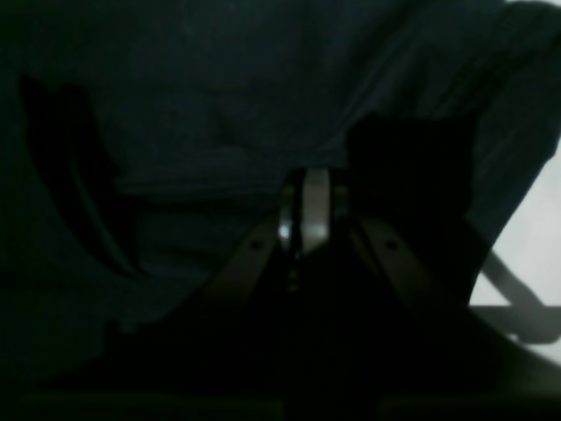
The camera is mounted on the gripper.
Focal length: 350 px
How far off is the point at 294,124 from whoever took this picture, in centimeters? 12.2 cm, roughly.
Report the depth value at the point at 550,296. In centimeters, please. I'd say 13.9 cm.
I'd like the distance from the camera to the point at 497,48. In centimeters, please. It's roughly 10.5 cm from the lens.
